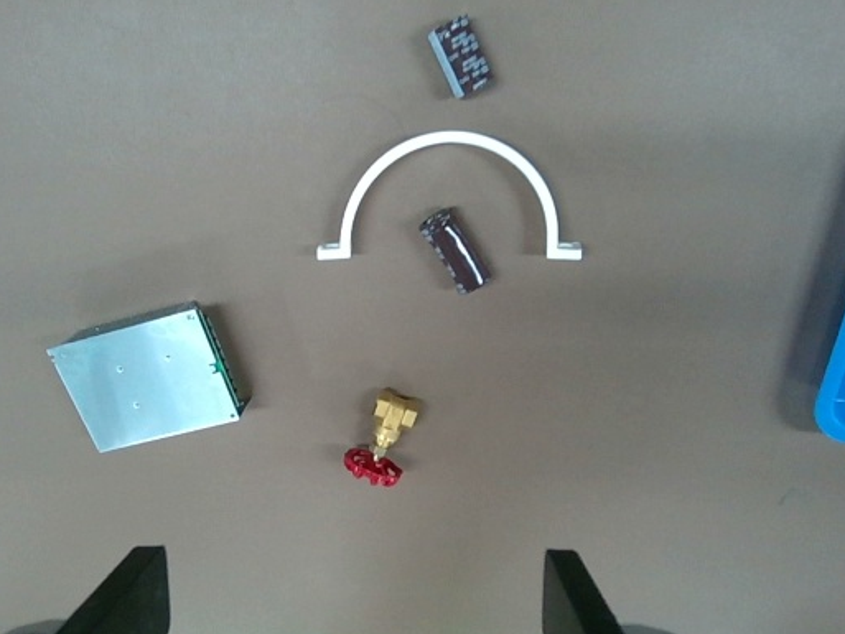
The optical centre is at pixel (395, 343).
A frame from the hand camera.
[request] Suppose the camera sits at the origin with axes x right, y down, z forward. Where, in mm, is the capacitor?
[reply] (45, -191, 425)
